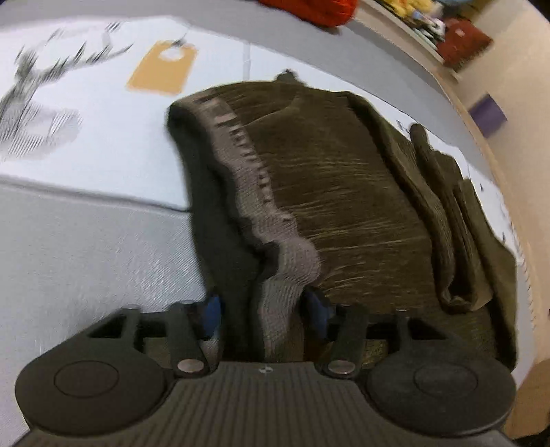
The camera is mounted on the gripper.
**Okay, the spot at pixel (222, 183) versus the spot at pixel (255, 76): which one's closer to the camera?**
The spot at pixel (222, 183).

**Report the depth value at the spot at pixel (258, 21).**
Approx. 40.6 centimeters.

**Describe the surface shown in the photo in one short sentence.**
It is a flat surface with a white area and a grey area, dotted with bright light reflections.

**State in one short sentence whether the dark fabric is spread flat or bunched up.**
The dark fabric is bunched up and draped in folds.

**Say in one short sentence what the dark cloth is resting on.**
The dark cloth is resting on the white and grey surface.

